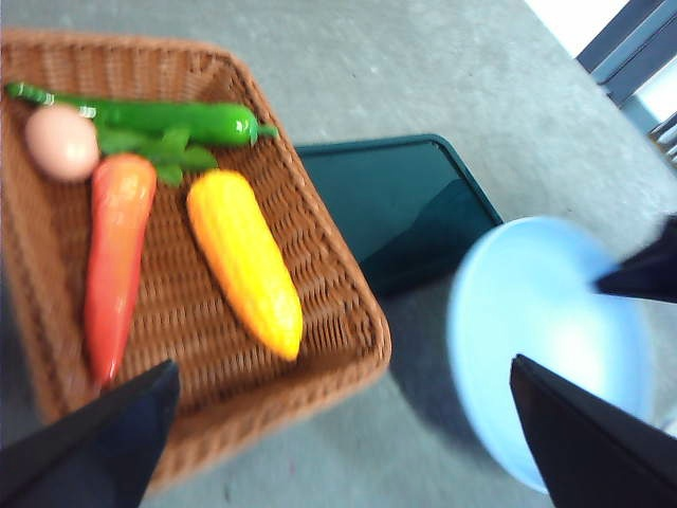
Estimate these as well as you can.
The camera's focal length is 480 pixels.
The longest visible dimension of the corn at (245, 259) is 0.14 m.
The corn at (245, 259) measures 0.05 m across.
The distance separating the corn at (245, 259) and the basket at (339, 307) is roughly 0.07 m.
